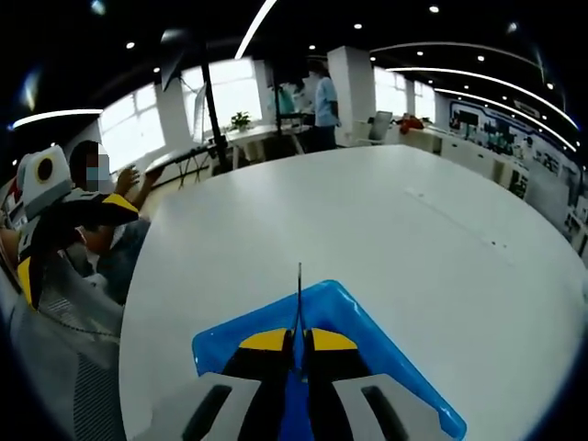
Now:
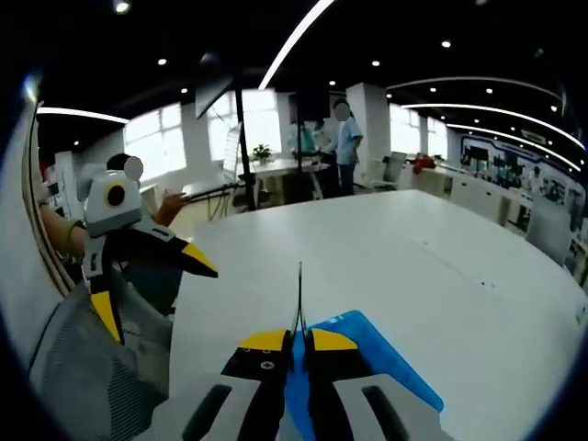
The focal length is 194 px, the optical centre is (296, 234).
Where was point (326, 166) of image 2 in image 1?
[307, 128]
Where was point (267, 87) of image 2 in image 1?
[244, 56]
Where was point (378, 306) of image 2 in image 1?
[371, 270]
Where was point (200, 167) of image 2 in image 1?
[178, 142]
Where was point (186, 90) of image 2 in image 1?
[158, 69]
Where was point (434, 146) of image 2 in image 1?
[421, 109]
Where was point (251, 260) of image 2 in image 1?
[215, 224]
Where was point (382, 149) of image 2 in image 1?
[367, 110]
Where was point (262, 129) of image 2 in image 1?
[240, 96]
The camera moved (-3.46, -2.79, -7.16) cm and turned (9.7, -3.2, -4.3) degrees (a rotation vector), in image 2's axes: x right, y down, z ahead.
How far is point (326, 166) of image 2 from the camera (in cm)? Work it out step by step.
In image 1: (307, 128)
Lens distortion: too large to triangulate
Depth by eye ≈ 212.4 cm
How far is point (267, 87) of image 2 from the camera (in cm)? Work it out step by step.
In image 1: (244, 56)
Lens distortion: too large to triangulate
Depth by eye ≈ 331.1 cm
